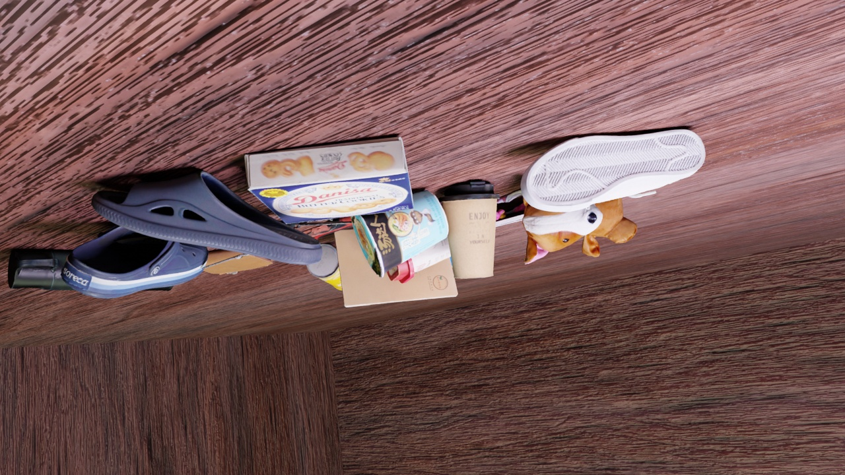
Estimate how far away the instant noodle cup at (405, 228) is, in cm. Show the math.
Edge pixels: (361, 249), (445, 213)
Physical size across the line of sight ≈ 13.4 cm
Apparent size = √((445 - 361)² + (249 - 213)²) = 91 px
Focal length ≈ 610 px
Depth = focal length · physical size / apparent size = 610 · 13.4 / 91 = 89.8 cm
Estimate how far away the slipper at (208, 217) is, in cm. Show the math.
Edge pixels: (91, 200), (320, 243)
Physical size across the line of sight ≈ 27.9 cm
Apparent size = √((320 - 91)² + (243 - 200)²) = 233 px
Depth = focal length · physical size / apparent size = 610 · 27.9 / 233 = 73.0 cm
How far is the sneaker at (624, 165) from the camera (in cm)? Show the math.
Edge pixels: (521, 188), (702, 142)
Physical size across the line of sight ≈ 24.5 cm
Apparent size = √((702 - 521)² + (188 - 142)²) = 187 px
Depth = focal length · physical size / apparent size = 610 · 24.5 / 187 = 79.9 cm
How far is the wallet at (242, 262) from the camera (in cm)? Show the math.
Edge pixels: (205, 262), (273, 262)
Physical size across the line of sight ≈ 13.0 cm
Apparent size = 273 - 205 = 68 px
Depth = focal length · physical size / apparent size = 610 · 13.0 / 68 = 116.6 cm
